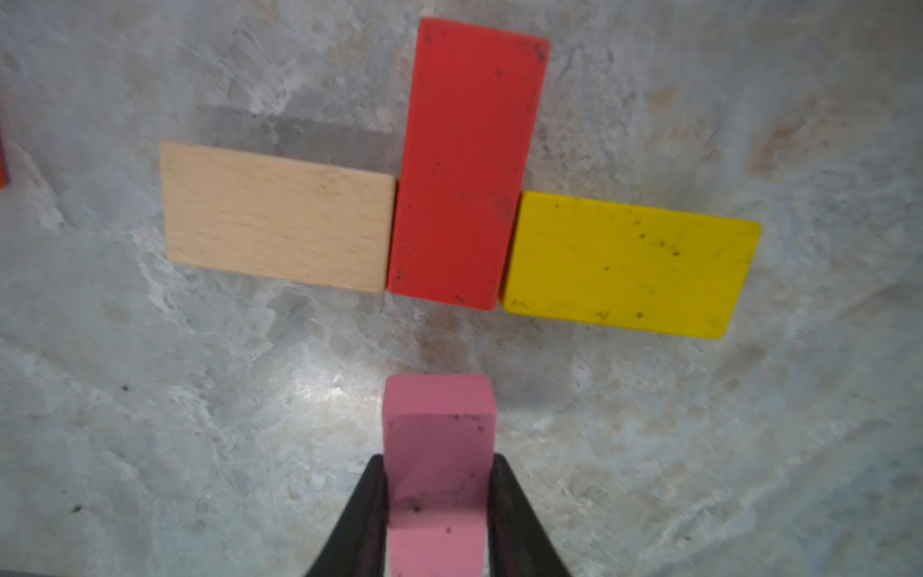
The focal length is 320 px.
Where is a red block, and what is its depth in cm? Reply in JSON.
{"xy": [479, 68], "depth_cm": 7.5}
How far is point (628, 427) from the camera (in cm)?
11.5
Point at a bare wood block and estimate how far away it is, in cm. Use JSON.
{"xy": [261, 215], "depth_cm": 8.5}
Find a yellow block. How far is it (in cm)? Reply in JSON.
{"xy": [607, 263], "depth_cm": 8.6}
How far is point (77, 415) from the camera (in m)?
0.116
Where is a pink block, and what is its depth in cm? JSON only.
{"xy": [440, 409], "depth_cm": 7.8}
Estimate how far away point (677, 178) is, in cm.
9.5
